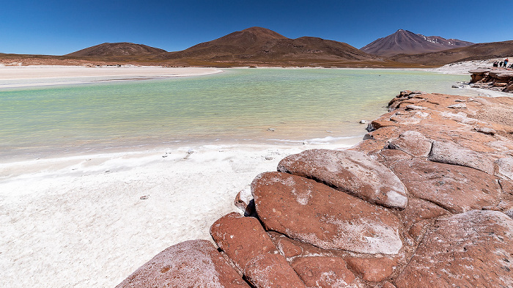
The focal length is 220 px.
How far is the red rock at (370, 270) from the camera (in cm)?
167.0
